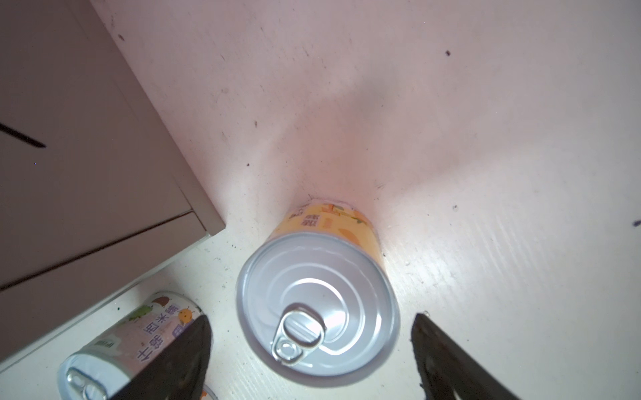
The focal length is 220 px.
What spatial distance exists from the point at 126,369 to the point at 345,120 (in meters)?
0.194

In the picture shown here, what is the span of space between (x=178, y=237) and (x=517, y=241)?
200mm

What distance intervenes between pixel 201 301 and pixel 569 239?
256 mm

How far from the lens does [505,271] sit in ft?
0.457

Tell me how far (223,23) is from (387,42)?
10.1 centimetres

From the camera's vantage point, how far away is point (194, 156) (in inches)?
6.43

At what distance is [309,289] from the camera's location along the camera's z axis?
0.326ft

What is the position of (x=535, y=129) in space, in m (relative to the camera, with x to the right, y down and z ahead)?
(0.124, -0.036, 0.122)

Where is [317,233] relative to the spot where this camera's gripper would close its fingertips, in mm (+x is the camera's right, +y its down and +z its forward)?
(5, -37, -1)

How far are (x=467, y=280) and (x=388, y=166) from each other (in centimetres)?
8.7

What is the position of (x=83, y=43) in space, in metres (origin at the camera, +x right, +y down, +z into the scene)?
(-0.136, -0.090, 0.137)

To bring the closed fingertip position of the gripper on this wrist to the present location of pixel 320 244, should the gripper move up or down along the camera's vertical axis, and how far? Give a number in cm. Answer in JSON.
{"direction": "up", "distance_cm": 3.3}

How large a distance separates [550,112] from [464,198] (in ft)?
0.188

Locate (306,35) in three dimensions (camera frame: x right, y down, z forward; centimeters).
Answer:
(-0.1, -9.2, 13.4)

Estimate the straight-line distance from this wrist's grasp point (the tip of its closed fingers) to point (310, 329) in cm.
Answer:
0.5

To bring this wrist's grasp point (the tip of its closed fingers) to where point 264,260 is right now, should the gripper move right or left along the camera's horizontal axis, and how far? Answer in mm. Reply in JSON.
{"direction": "left", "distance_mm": 18}

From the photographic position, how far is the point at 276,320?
106 millimetres

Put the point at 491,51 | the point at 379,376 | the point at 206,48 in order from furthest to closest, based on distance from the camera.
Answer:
the point at 379,376
the point at 206,48
the point at 491,51

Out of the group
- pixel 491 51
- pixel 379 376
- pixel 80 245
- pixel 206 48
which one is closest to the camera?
pixel 80 245

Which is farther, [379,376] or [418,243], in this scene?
[379,376]

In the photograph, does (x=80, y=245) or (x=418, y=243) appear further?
(x=418, y=243)

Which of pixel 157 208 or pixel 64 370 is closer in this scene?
pixel 157 208

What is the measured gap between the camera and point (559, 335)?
0.141m

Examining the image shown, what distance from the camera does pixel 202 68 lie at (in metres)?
0.150

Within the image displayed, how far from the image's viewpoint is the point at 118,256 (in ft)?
0.315

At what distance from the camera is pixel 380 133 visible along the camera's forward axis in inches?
5.39

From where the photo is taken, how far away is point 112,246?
0.316 ft
